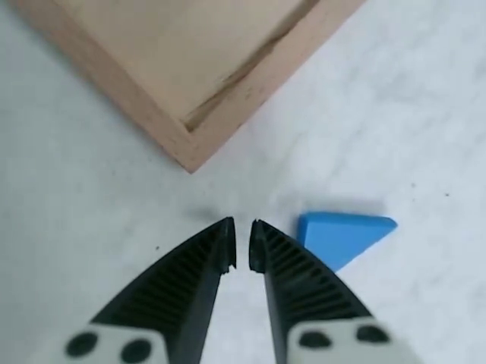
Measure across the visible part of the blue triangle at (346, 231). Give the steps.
Actual span ≈ 1.9 cm
Edges: (344, 265), (348, 213)
Apparent span = √((348 − 344)² + (265 − 213)²) = 52 px
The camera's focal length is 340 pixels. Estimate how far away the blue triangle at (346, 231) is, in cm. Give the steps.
Distance from the camera = focal length × actual span ÷ apparent span = 340 × 1.9 ÷ 52 = 12.4 cm
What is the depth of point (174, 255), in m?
0.104
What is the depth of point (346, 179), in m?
0.123
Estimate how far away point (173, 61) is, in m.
0.111
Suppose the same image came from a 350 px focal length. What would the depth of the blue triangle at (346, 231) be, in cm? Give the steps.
Distance from the camera = focal length × actual span ÷ apparent span = 350 × 1.9 ÷ 52 = 12.8 cm
